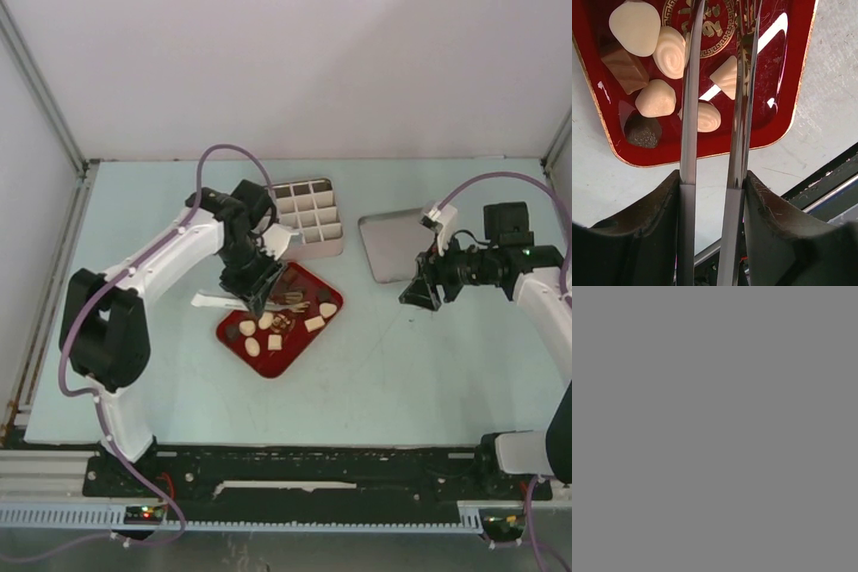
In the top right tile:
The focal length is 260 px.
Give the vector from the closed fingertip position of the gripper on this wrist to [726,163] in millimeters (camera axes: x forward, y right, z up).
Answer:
(144, 15, -5)

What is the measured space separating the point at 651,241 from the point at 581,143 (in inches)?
7.71

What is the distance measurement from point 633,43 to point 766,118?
5.77 inches

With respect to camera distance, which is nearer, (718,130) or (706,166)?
(718,130)

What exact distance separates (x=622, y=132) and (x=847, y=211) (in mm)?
388

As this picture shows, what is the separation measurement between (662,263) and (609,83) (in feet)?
0.512

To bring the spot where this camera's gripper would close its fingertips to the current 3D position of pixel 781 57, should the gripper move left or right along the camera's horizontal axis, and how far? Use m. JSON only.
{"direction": "right", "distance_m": 0.059}

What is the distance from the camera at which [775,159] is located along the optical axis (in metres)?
0.309

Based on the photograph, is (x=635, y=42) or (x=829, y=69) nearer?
(x=635, y=42)

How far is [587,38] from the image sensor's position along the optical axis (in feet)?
0.560

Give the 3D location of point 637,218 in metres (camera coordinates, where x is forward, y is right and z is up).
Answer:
(0.079, -0.024, -0.023)

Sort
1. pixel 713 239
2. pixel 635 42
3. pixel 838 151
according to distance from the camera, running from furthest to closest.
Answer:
pixel 713 239 > pixel 838 151 > pixel 635 42

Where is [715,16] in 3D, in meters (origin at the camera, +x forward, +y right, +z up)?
(0.188, 0.000, 0.093)

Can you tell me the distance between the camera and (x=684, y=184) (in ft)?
0.383

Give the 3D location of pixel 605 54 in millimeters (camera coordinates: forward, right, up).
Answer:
(176, -75, 61)

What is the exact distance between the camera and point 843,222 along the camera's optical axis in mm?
452

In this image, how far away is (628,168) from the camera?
265 millimetres

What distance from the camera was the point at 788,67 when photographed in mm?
223

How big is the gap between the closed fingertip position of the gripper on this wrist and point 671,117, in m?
0.101

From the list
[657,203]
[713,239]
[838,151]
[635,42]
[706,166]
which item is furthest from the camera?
[713,239]

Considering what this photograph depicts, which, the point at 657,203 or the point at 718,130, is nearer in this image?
the point at 657,203

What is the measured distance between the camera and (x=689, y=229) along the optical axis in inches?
4.44

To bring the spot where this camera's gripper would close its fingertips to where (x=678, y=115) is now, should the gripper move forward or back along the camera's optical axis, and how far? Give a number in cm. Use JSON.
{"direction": "forward", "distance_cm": 8.4}

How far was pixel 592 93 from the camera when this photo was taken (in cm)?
18.3

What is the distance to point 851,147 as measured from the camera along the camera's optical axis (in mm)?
330

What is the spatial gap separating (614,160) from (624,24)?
0.137 meters

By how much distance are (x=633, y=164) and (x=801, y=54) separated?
0.174 m
